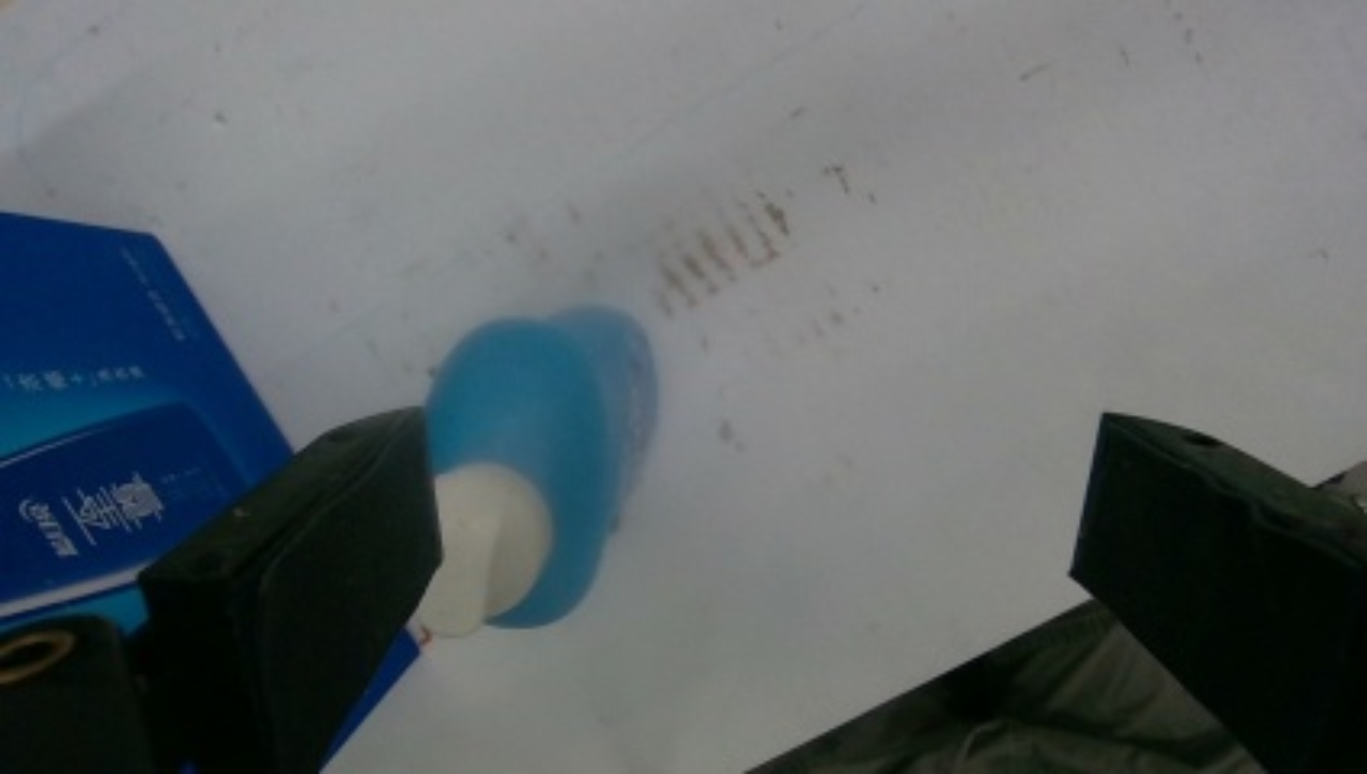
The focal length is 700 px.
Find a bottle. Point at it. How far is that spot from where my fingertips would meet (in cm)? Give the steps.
Where the fingertips would meet: at (743, 434), depth ≈ 11.4 cm
Bottle: at (543, 388), depth ≈ 17.8 cm
Forward = object depth - fingertip depth = 17.8 - 11.4 = 6.4 cm
Right of the fingertips ≈ -4.5 cm
Down from the fingertips ≈ -0.7 cm
Distance = √(forward² + right² + down²) = √(6.4² + (-4.5)² + (-0.7)²) = 7.9 cm
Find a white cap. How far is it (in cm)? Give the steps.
Position in the image: (491, 507)
Edges: (477, 627), (500, 467)
Span in the image = √((500 - 477)² + (627 - 467)²) = 162 px
Actual span ≈ 3.5 cm
Depth = focal length × actual span / span in the image = 700 × 3.5 / 162 = 15.1 cm
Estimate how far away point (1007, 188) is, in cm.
32.1
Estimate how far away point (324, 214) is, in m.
0.334
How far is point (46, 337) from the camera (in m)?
0.257
